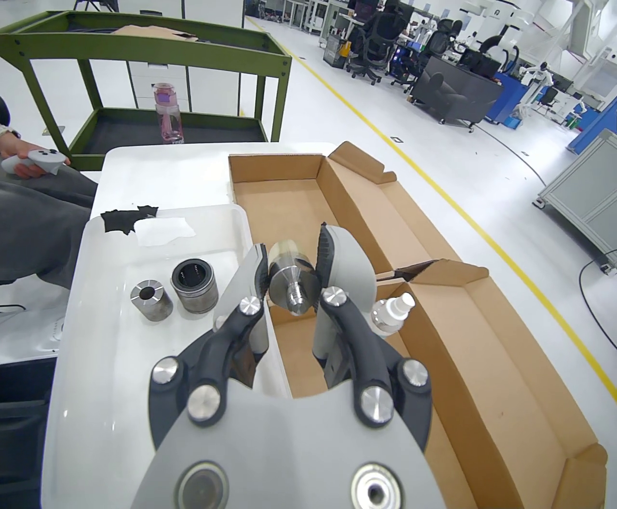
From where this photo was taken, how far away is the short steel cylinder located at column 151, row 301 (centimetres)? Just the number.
28.2
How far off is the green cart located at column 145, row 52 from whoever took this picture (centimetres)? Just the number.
51.8
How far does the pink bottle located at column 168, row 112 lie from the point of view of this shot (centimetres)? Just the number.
75.4
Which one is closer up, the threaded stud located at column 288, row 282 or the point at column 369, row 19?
threaded stud located at column 288, row 282
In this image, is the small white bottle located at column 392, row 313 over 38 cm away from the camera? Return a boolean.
false
